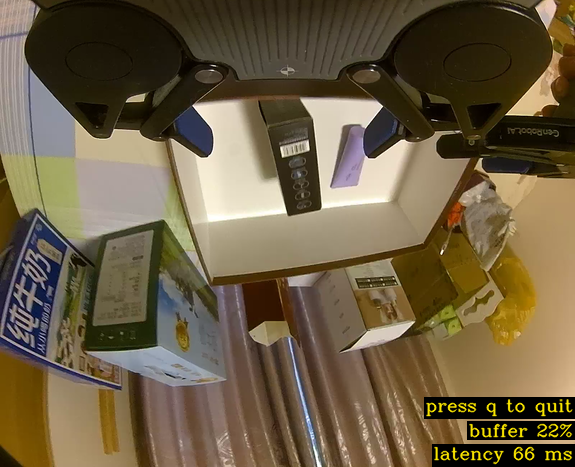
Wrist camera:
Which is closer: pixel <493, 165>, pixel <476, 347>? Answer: pixel <493, 165>
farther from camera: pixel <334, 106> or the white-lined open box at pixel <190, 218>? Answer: pixel <334, 106>
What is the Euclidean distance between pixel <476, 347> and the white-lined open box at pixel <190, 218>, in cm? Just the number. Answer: 190
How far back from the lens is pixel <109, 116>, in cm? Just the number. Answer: 7
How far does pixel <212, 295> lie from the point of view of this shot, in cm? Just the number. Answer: 56
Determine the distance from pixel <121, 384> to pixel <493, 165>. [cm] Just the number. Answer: 66
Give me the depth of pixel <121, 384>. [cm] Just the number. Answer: 37
